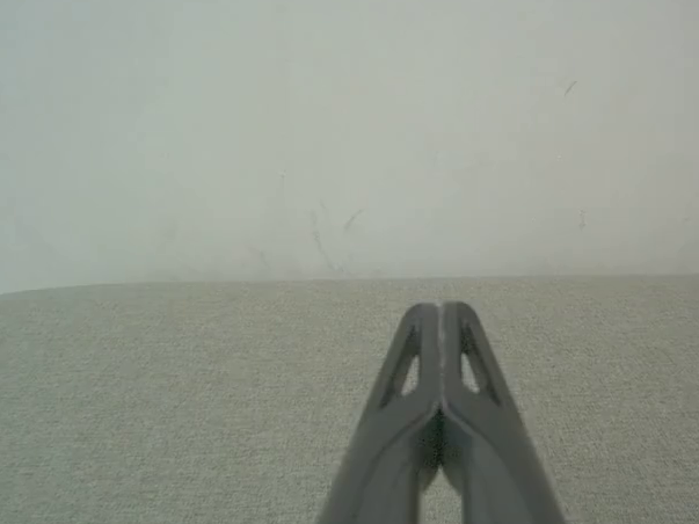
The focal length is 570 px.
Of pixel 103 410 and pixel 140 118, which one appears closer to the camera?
pixel 103 410

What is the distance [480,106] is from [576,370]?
0.273 metres

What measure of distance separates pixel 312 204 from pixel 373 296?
6.79 inches

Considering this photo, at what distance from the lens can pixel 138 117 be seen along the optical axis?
0.540 metres

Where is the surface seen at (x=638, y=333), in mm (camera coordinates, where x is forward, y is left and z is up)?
(336, -179, -46)

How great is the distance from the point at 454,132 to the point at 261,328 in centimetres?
24.9

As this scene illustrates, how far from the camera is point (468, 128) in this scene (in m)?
0.505

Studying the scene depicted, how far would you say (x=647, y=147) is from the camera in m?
0.491

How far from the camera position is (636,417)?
270 mm

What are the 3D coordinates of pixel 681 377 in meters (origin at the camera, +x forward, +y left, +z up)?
(0.293, -0.181, -0.065)

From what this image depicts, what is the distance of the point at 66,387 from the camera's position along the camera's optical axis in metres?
0.354

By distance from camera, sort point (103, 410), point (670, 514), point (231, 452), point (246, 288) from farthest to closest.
point (246, 288) → point (103, 410) → point (231, 452) → point (670, 514)

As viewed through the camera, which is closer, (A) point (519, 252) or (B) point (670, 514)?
(B) point (670, 514)

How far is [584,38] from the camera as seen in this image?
0.452 meters

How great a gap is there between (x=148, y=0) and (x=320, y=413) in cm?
37.1

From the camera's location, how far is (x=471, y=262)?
1.882 feet

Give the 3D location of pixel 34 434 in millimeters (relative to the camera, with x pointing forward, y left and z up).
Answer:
(322, 156, -86)

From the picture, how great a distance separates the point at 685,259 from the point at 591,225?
0.112 m

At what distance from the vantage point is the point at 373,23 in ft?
1.547

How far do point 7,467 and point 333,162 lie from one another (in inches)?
13.18

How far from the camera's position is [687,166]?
0.494 meters

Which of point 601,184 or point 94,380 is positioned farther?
point 601,184

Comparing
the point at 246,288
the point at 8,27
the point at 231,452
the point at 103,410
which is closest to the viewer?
the point at 231,452
